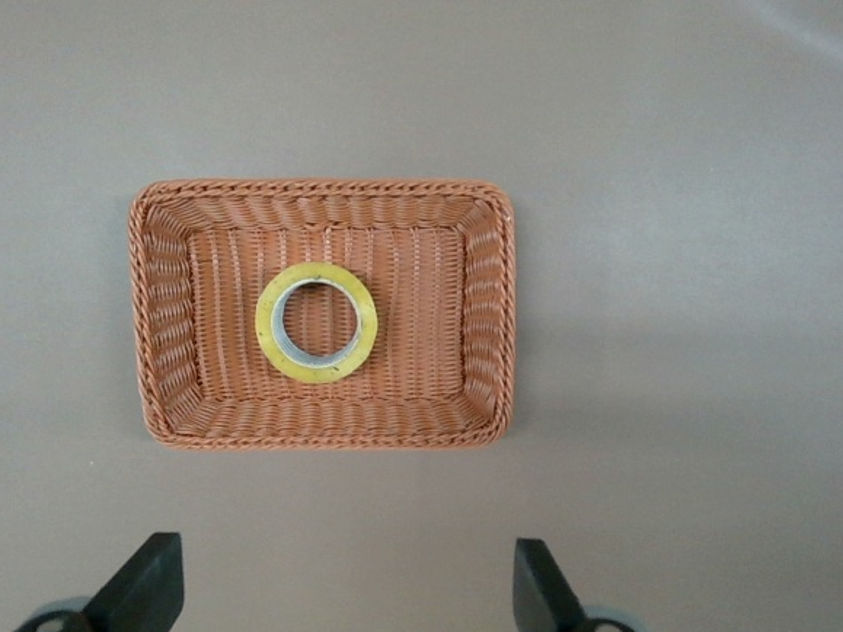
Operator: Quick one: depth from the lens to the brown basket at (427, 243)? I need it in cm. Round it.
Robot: 56
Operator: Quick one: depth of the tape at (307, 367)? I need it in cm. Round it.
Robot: 53
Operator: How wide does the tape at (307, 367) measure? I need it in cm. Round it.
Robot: 11
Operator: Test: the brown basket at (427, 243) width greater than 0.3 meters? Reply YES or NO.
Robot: NO
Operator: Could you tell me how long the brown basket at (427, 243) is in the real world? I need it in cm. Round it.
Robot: 34
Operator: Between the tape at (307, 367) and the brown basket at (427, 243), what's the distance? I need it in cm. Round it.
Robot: 17
